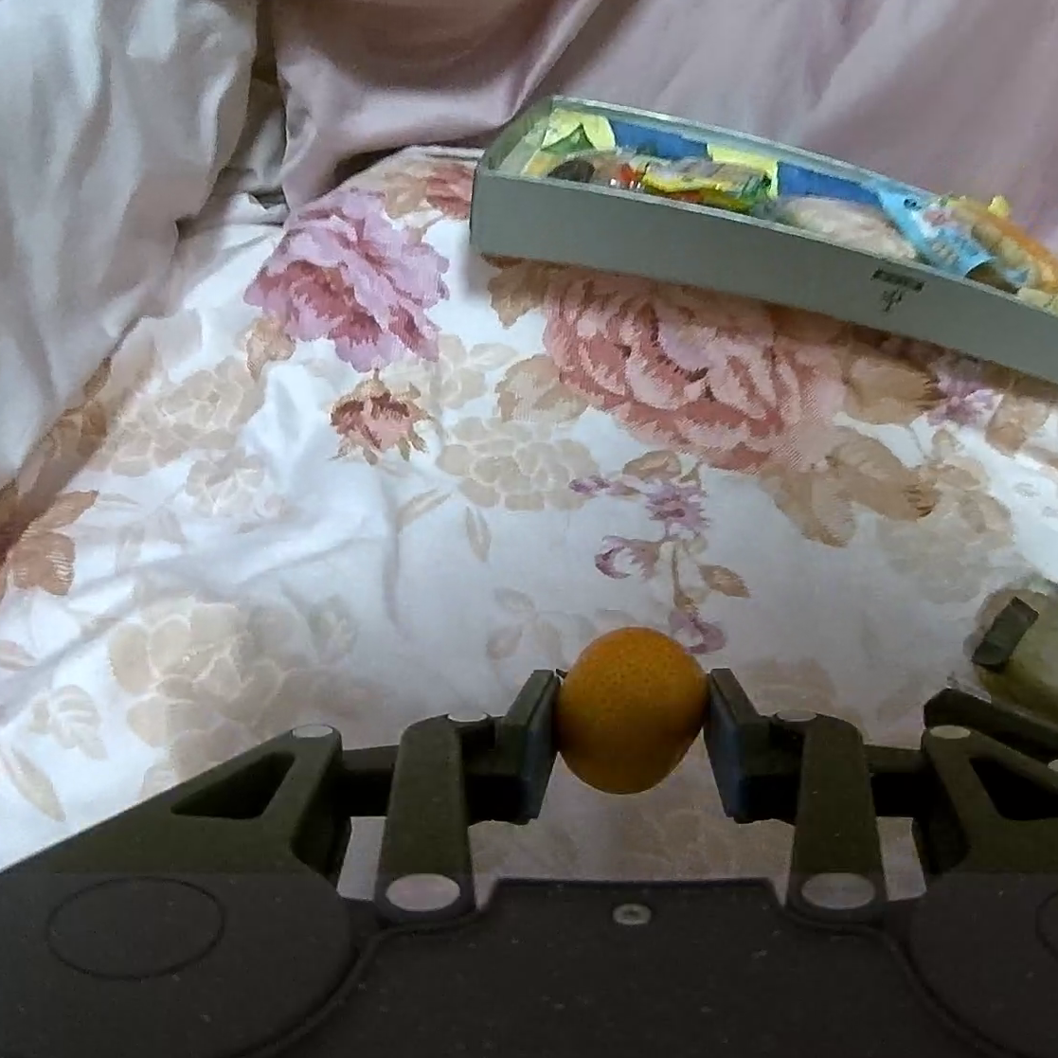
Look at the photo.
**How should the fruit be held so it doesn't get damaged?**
Gently, with light, even pressure on both sides.

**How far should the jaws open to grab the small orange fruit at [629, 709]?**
around 1.3in

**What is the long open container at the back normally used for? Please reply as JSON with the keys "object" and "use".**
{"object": "box", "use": "holding and storing small items"}

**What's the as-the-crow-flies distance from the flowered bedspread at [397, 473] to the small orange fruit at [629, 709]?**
around 6.6in

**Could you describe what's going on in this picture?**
A dark two-jawed gripper is holding a small orange citrus fruit above a white cloth printed with pink, purple and beige flowers. Behind it sits a long grey-green box filled with colourful packets, with pale, silky-looking fabric in the background. A partly visible roundish, greenish object is at the right edge.

